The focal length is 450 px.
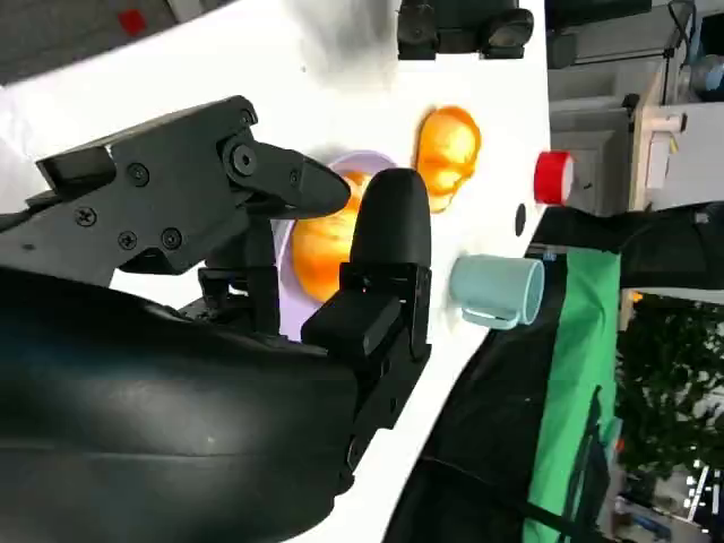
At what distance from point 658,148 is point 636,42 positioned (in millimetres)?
686

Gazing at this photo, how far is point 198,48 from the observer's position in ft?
0.76

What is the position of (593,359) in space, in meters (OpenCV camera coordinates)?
(0.550, 0.199, 1.049)

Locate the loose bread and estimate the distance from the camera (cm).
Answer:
(447, 153), 42.5 cm

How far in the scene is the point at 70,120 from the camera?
0.19 m

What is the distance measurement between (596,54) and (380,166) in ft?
8.45

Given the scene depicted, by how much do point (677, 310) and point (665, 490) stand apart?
5.579ft

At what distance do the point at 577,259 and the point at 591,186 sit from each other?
1.10 meters

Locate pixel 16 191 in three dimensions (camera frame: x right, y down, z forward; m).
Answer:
(-0.140, -0.034, 0.177)

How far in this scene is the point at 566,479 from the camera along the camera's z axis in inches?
36.57

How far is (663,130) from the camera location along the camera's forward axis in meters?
1.90

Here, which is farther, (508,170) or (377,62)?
(508,170)

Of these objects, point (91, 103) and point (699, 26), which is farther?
point (699, 26)

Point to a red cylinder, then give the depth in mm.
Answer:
[553, 177], 772 mm

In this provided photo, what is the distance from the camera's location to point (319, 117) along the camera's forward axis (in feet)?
1.04

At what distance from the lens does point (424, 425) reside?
1.838 feet

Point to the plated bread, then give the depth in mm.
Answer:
(322, 242), 293 mm

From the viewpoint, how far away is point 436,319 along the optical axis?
0.54m

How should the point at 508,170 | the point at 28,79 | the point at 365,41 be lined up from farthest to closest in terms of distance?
the point at 508,170
the point at 365,41
the point at 28,79

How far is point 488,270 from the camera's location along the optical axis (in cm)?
52.5
